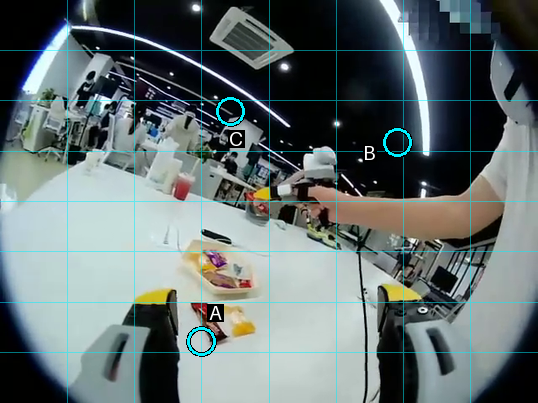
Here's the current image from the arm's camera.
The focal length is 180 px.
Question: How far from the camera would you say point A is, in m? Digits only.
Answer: 0.21

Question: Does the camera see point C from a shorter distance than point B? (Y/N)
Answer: N.

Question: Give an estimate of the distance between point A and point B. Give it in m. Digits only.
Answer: 4.07

